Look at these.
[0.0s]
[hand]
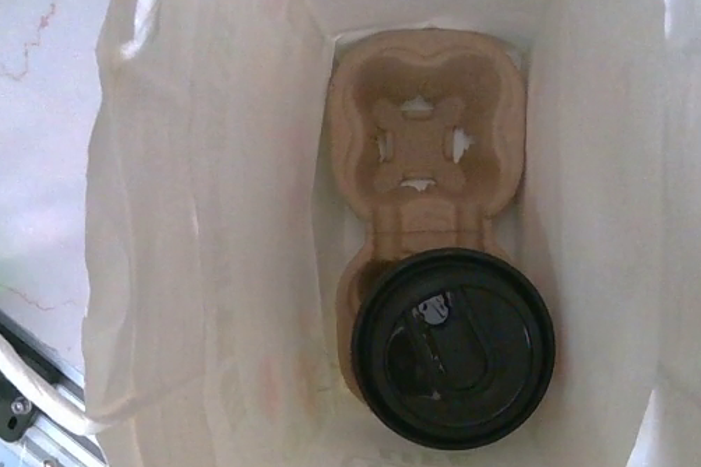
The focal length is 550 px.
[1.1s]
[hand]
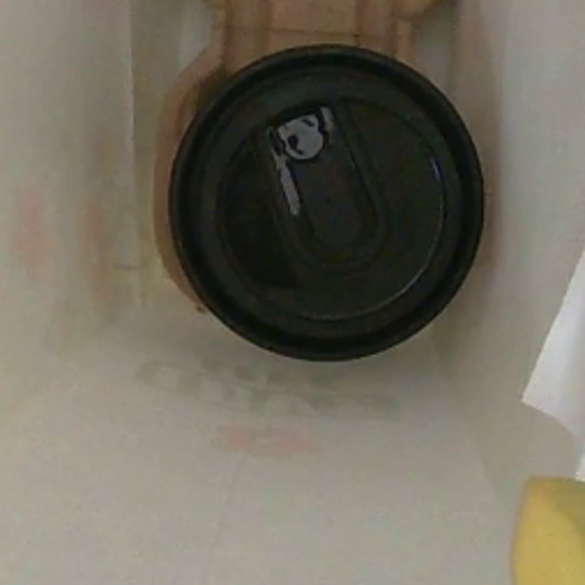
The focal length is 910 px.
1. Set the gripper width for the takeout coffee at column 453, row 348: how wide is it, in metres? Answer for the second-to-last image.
0.084m
